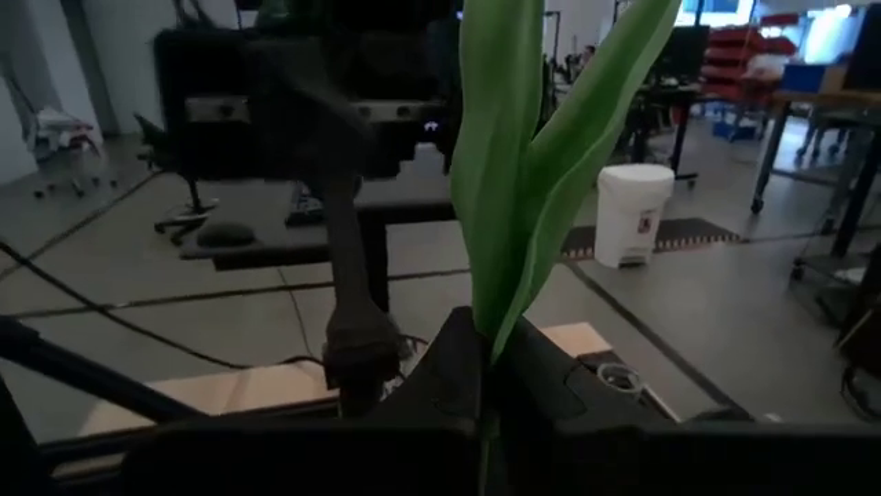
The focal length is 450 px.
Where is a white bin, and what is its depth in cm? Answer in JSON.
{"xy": [635, 185], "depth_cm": 260.5}
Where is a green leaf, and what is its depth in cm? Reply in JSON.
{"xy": [525, 178], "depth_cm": 9.4}
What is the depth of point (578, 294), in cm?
260.0
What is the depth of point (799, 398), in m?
1.79
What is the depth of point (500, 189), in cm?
9.2
